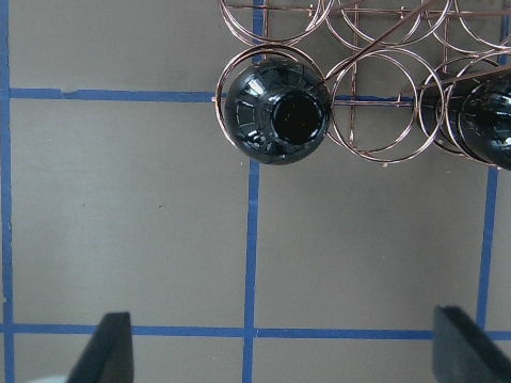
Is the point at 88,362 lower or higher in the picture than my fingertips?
The point at 88,362 is lower in the picture.
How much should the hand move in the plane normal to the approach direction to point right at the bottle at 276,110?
The sideways and vertical offset from the gripper's axis to the bottle at 276,110 is 0.4 cm right and 6.5 cm up.
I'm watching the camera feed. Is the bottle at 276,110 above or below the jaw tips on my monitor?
The bottle at 276,110 appears above the jaw tips in the photo.
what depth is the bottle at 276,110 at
The camera is 22.7 cm from the bottle at 276,110.
